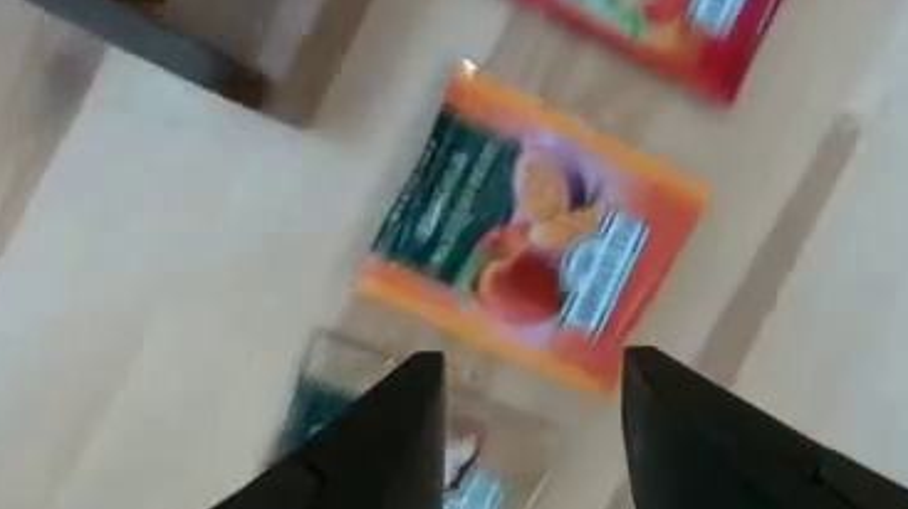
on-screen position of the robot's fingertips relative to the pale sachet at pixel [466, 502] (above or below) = above
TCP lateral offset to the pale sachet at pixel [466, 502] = 1.0 cm to the left
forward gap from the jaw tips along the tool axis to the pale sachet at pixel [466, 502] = 8.7 cm
